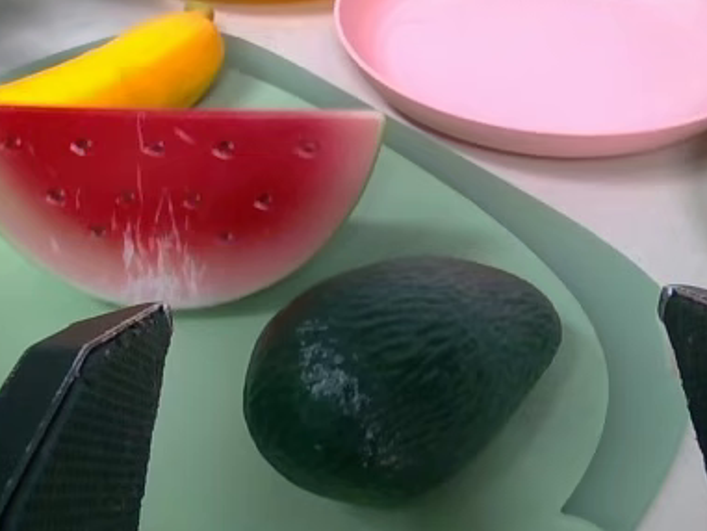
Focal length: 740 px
Relative to the camera, the spot at pixel [281, 349] sits at a depth of 16.9 cm.
The distance from the camera to the spot at pixel [448, 208] is 25.4 cm.
The z-distance from the camera to the spot at pixel [592, 6] is 35.0 cm.
The direct distance between the spot at pixel [592, 6] and the spot at pixel [117, 491] works out to 33.9 cm.
From where the picture was taken, the spot at pixel [117, 491] is about 7.9 cm away.
The depth at the spot at pixel [494, 112] is 29.2 cm.
Comparing the spot at pixel [231, 227] and the spot at pixel [565, 459], the more distant object is the spot at pixel [231, 227].
